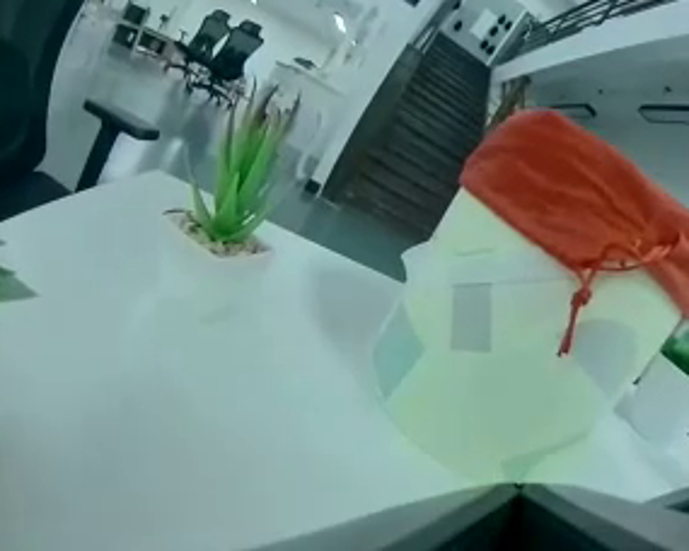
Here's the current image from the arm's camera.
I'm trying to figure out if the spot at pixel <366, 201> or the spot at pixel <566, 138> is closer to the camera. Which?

spot at pixel <566, 138>

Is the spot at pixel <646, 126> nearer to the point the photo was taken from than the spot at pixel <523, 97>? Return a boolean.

true

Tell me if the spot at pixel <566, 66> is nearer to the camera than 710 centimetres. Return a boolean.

true

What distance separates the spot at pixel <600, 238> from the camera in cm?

13

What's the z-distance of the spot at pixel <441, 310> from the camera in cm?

19

